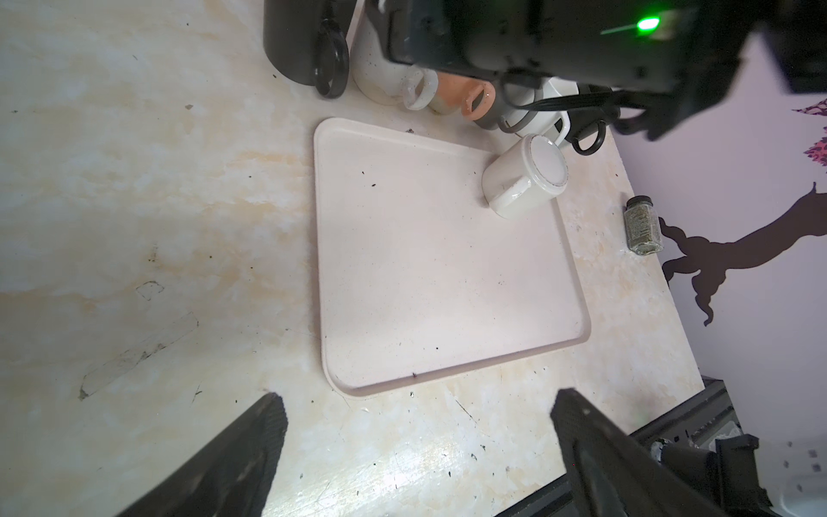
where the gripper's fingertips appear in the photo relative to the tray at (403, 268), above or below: below
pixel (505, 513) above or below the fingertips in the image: below
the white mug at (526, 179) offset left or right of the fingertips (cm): right: 13.4
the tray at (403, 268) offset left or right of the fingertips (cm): left: 1.3
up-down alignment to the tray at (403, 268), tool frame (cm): down: 7.3
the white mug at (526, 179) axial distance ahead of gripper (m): 0.284
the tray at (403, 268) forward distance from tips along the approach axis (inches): 8.3
